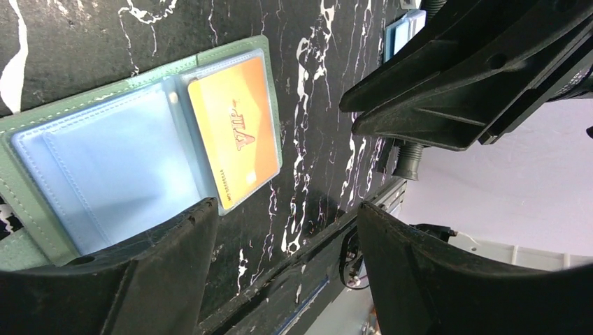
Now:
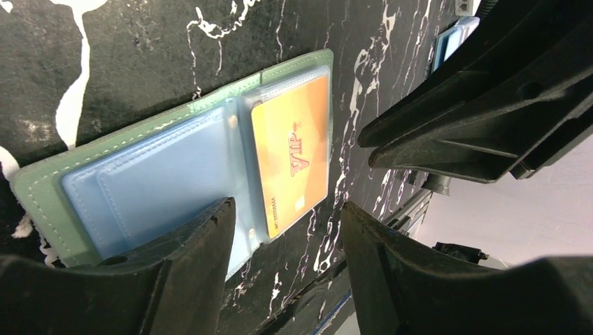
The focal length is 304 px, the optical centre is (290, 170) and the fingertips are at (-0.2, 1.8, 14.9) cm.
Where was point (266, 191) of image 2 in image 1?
[213, 163]
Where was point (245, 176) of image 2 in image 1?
[192, 149]
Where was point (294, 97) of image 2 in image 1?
[230, 76]
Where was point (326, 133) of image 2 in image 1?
[269, 112]
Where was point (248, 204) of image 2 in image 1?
[199, 176]
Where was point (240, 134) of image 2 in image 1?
[181, 109]
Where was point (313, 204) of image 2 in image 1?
[265, 179]
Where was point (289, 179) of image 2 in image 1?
[236, 152]
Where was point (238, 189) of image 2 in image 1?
[185, 160]
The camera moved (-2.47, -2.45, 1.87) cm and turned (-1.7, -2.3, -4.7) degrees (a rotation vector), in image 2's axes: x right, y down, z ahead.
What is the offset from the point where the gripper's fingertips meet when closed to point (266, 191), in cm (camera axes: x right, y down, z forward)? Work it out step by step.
Match in image 1: (213, 163)
Lens distortion: small
With the camera's turn undone = (213, 163) rotated by (1.7, 2.3, 4.7) degrees = (227, 148)
Parallax in y = 148 - 191 = -43 px
Pixels from centre = 148 - 170 = -22 px
Depth = (focal length * move down - pixels from centre * move ahead) / parallax = (304 * (-2.45) - (-22) * 1.87) / (-43) = (-744.8 - (-41.14)) / (-43) = -703.66 / (-43) = 16.4 cm
Right of the camera = (x - centre x) * depth / focal length = (266 - 290) * 16.4 / 304 = -1.3 cm
Down from the camera = (y - centre y) * depth / focal length = (191 - 170) * 16.4 / 304 = 1.1 cm
Offset = (right, down, depth) - fingertips = (-1.3, 1.1, 16.4) - (-0.2, 1.8, 14.9) = (-1.1, -0.7, 1.5) cm
If I closed now, would that point be between the fingertips? maybe
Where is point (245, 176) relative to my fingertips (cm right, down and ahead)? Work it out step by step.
Match in image 1: (192, 149)
Lens distortion: small
With the camera's turn undone = (192, 149) rotated by (1.7, 2.3, 4.7) degrees = (207, 133)
Parallax in y = 133 - 176 = -43 px
Pixels from centre = 133 - 170 = -37 px
Depth = (focal length * move down - pixels from centre * move ahead) / parallax = (304 * (-2.45) - (-37) * 1.87) / (-43) = (-744.8 - (-69.19)) / (-43) = -675.61 / (-43) = 15.7 cm
Right of the camera = (x - centre x) * depth / focal length = (245 - 290) * 15.7 / 304 = -2.3 cm
Down from the camera = (y - centre y) * depth / focal length = (176 - 170) * 15.7 / 304 = 0.3 cm
Offset = (right, down, depth) - fingertips = (-2.3, 0.3, 15.7) - (-0.2, 1.8, 14.9) = (-2.1, -1.5, 0.8) cm
If I closed now, would that point be between the fingertips? no
